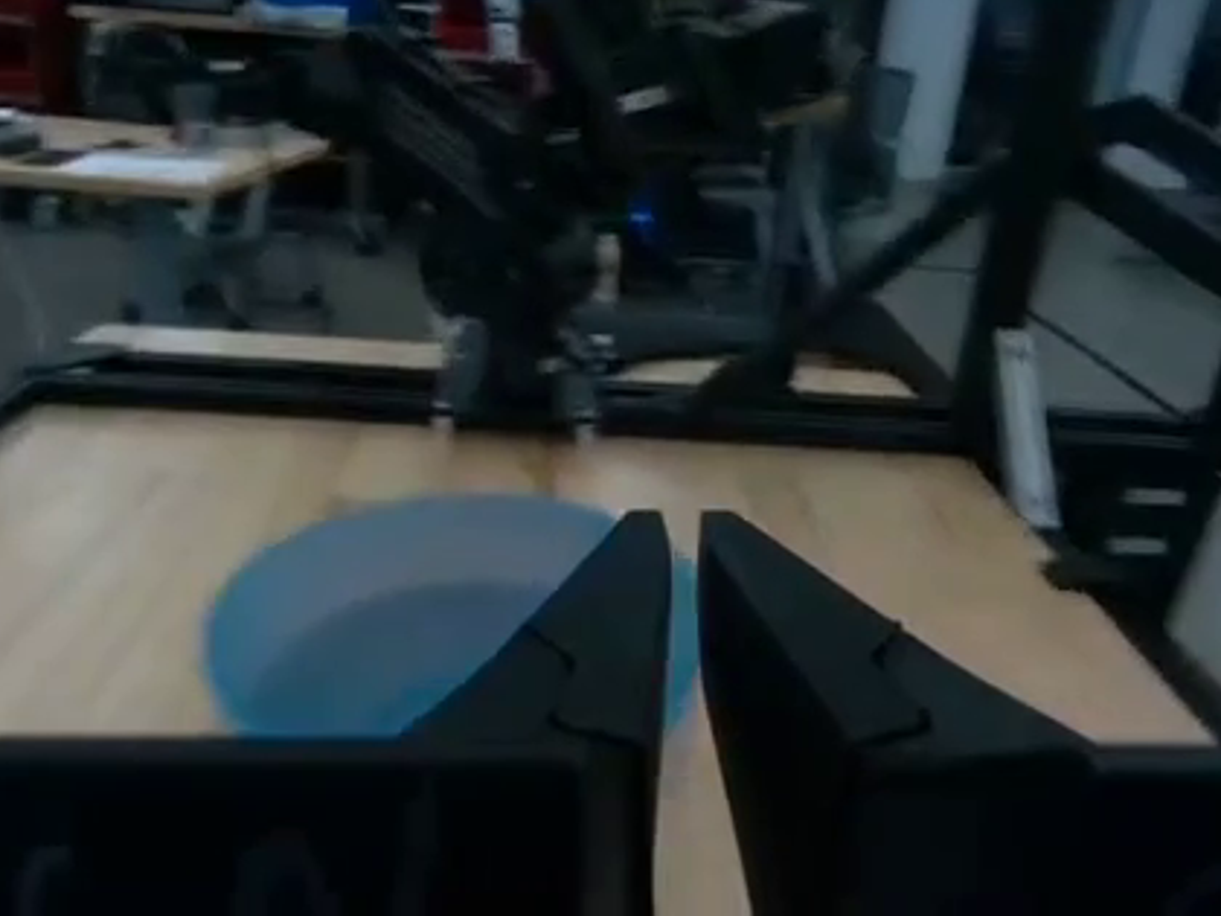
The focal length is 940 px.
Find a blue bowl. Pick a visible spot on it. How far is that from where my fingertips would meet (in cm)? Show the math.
Where the fingertips would meet: at (699, 566), depth ≈ 11.0 cm
Blue bowl: at (402, 632), depth ≈ 38.5 cm
Forward = object depth - fingertip depth = 38.5 - 11.0 = 27.5 cm
Right of the fingertips ≈ -9.6 cm
Down from the fingertips ≈ 7.5 cm
Total distance = sqrt(forward^2 + right^2 + down^2) = sqrt(27.5^2 + (-9.6)^2 + 7.5^2) = 30.1 cm
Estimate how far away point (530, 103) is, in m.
0.65
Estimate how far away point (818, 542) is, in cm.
61.1
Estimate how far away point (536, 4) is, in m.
0.61
